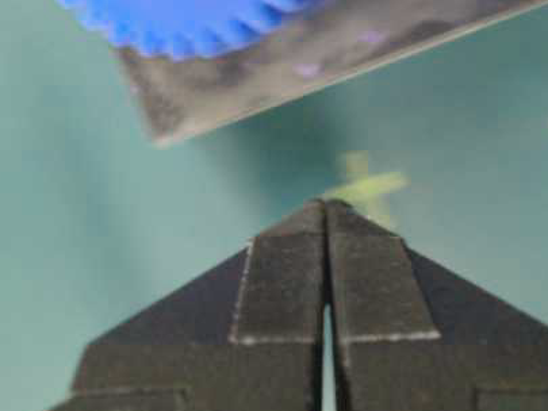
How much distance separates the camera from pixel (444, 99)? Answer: 24.3 centimetres
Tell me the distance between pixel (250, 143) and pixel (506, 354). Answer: 17.6 centimetres
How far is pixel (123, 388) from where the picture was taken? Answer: 8.3 centimetres
